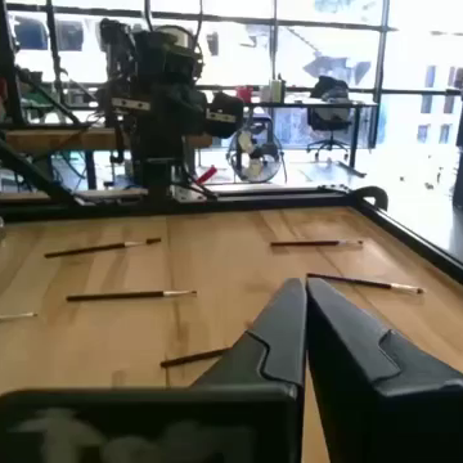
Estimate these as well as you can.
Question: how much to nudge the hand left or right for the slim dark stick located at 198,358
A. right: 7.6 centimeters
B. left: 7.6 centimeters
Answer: B.

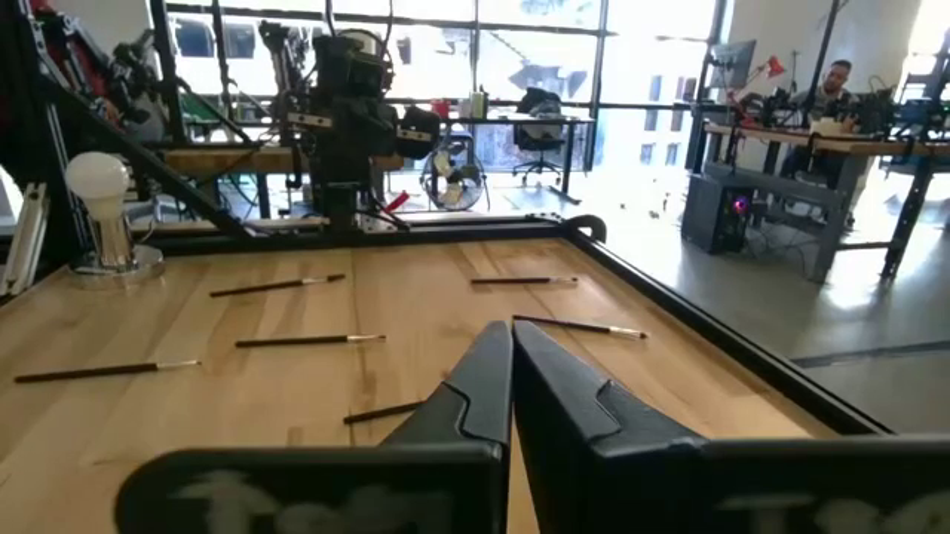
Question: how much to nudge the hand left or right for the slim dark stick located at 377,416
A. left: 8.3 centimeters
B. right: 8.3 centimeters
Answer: A.

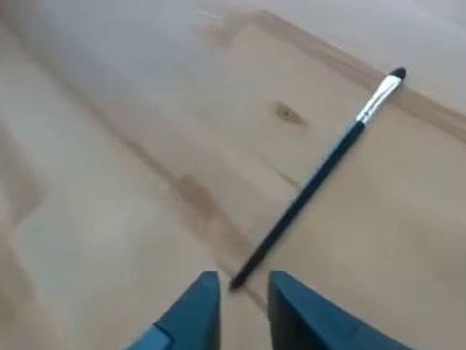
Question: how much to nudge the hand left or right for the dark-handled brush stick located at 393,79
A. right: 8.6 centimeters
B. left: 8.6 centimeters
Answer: A.

